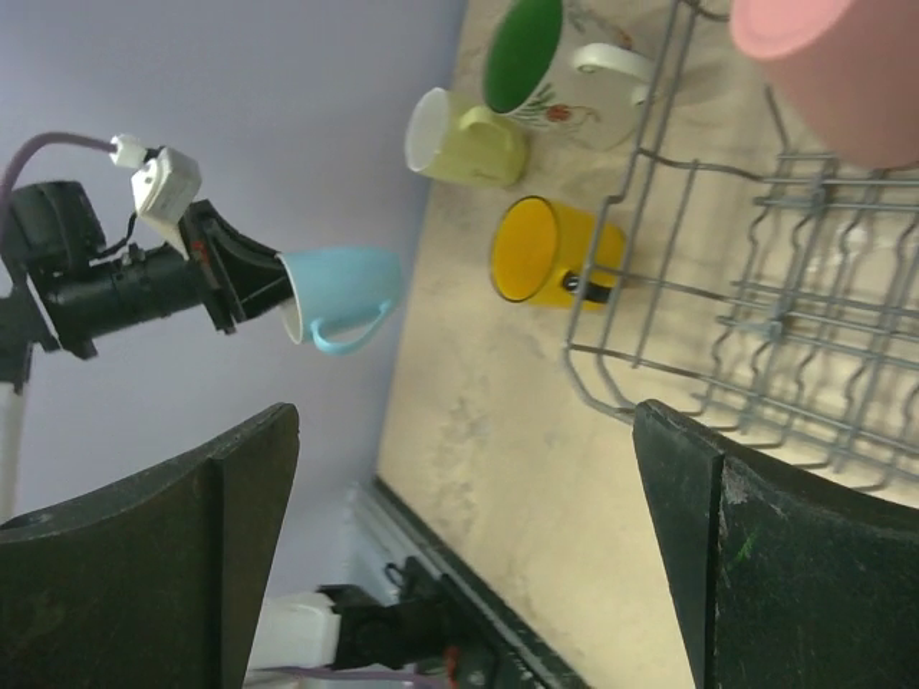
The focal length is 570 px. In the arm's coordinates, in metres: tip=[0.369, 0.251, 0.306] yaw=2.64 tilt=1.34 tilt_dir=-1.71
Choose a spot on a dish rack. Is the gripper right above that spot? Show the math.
Dish rack: pixel (799, 316)
Spot straight below the gripper: (916, 451)
Gap right in the image: about -0.043 m
Gap up in the image: about 0.086 m
Image right, in the arm's axes = (cos(yaw), sin(yaw)) = (cos(2.64), sin(2.64)) = (-0.877, 0.481)
Image up, in the arm's axes = (-sin(yaw), cos(yaw)) = (-0.481, -0.877)
Move = gap right * image right + gap up * image up = -0.043 * (-0.877, 0.481) + 0.086 * (-0.481, -0.877) = (-0.004, -0.096) m
New position = tip + move = (0.369, 0.251) + (-0.004, -0.096) = (0.365, 0.155) m
Distance to move = sqrt((-0.004)^2 + (-0.096)^2) = 0.096 m
Lined up (within 0.02 m)? 0.096 >= 0.02, so no
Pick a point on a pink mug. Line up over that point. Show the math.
Pink mug: pixel (840, 58)
Spot straight below the gripper: (916, 451)
Gap right in the image: about 0.044 m (measured parallel to the ground, though from here the point appears left of the landing spot)
Gap up in the image: about 0.162 m
Image right, in the arm's axes = (cos(yaw), sin(yaw)) = (cos(2.64), sin(2.64)) = (-0.877, 0.481)
Image up, in the arm's axes = (-sin(yaw), cos(yaw)) = (-0.481, -0.877)
Move = gap right * image right + gap up * image up = 0.044 * (-0.877, 0.481) + 0.162 * (-0.481, -0.877) = (-0.117, -0.121) m
New position = tip + move = (0.369, 0.251) + (-0.117, -0.121) = (0.252, 0.130) m
Distance to move = sqrt((-0.117)^2 + (-0.121)^2) = 0.168 m
Lined up before moving (within 0.02 m)? 0.168 >= 0.02, so no
